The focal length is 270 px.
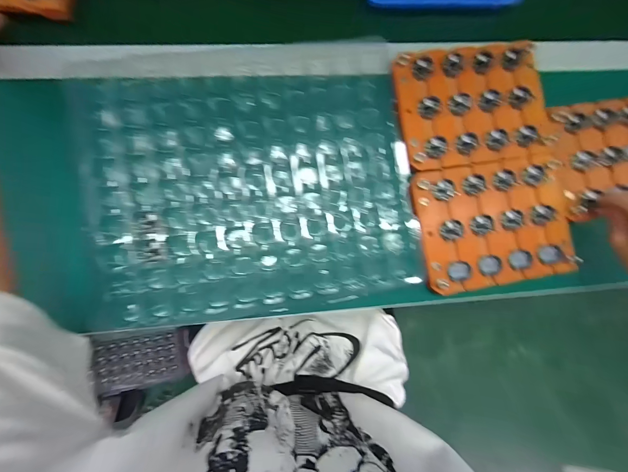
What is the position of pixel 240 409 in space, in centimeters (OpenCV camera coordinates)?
(-7.5, 17.8, 27.6)

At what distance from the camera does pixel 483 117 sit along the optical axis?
336 millimetres

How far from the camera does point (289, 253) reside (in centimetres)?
32.1

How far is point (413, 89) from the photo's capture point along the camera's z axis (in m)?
0.330

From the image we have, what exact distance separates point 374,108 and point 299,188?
5.83 inches

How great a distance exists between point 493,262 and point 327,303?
0.681ft

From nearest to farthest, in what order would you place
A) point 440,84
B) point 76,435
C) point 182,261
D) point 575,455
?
point 76,435 → point 182,261 → point 440,84 → point 575,455

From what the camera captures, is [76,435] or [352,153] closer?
[76,435]

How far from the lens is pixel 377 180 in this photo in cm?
33.0

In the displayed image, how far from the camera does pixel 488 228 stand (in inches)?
12.88

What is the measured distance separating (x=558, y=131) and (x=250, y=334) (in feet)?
1.687

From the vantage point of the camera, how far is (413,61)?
33.7 centimetres

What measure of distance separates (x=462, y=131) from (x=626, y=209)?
197 mm

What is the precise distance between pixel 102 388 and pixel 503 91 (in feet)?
3.545

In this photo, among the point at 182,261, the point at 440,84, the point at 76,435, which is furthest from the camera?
the point at 440,84

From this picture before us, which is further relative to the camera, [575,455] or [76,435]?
[575,455]

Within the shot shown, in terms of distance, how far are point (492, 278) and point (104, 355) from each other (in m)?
0.944

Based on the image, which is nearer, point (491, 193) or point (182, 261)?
point (182, 261)

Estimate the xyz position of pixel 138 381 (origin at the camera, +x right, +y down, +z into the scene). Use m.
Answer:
(-0.492, 0.406, 0.751)

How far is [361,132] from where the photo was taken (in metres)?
0.341

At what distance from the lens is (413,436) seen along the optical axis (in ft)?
0.965

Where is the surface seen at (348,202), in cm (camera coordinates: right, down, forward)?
(4.3, -4.1, 33.2)

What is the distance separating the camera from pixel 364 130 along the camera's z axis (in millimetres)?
341
